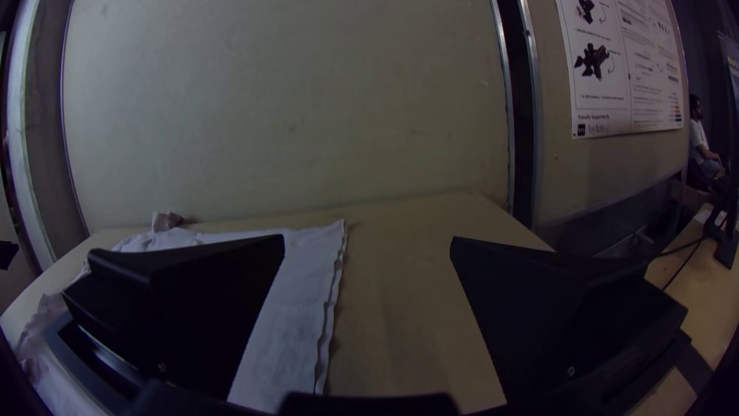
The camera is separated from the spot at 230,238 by 0.459 m.
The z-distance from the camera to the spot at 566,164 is 0.577 m.
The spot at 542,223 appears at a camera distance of 0.614 m.
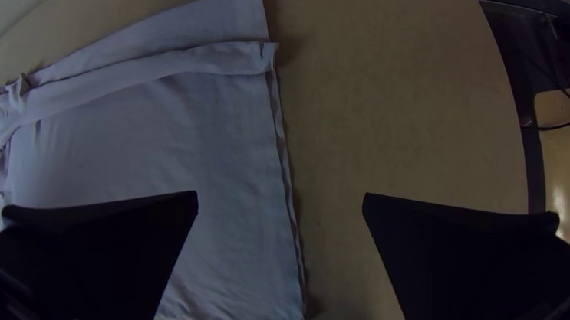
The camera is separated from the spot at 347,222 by 0.255 m.
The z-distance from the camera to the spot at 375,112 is 0.258 m.
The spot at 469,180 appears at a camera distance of 0.247 m.
